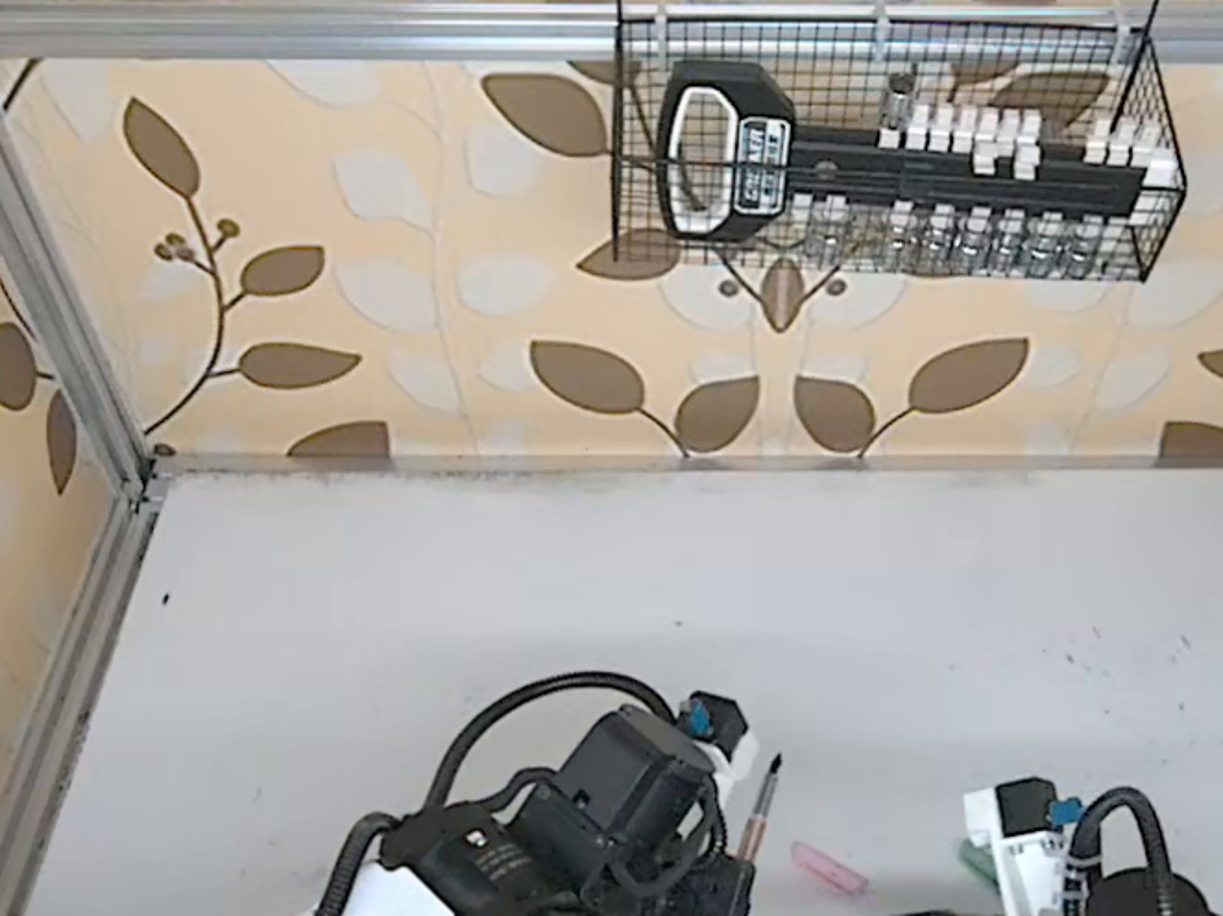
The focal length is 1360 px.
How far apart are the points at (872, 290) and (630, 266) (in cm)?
20.0
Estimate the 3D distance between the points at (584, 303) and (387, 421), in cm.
23.2
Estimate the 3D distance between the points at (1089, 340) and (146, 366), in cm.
81.1
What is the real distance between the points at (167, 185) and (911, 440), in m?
0.65
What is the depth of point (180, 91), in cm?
98.7
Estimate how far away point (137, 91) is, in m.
0.99
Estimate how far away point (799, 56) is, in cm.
93.5
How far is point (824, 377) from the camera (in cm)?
118.9
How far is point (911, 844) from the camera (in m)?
0.98
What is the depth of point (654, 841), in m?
0.65
